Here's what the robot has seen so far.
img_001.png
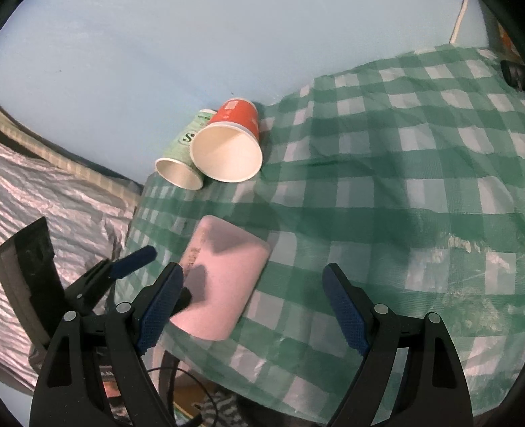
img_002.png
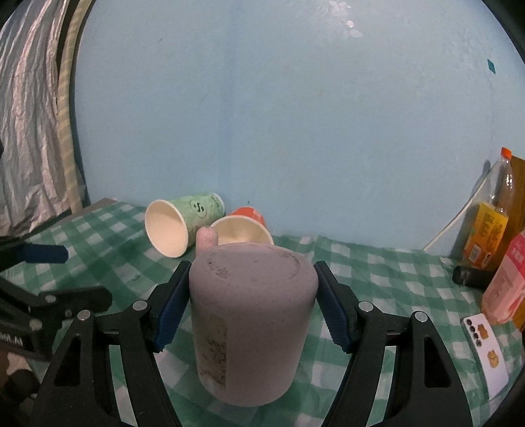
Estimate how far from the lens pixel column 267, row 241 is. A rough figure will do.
approx. 24 cm
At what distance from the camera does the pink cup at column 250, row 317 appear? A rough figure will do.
approx. 7 cm
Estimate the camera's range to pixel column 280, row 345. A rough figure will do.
approx. 8 cm
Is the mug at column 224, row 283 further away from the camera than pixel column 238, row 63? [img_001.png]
no
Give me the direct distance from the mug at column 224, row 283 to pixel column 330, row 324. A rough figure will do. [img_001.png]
approx. 9 cm
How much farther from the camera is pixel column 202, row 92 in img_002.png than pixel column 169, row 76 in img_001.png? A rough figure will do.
5 cm
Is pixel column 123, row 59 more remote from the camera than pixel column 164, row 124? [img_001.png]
no
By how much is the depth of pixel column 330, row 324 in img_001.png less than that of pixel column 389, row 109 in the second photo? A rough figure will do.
13 cm
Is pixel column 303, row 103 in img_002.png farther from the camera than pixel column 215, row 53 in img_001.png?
yes
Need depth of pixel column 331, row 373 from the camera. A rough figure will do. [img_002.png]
approx. 14 cm
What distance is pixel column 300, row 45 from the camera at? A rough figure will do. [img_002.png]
approx. 25 cm
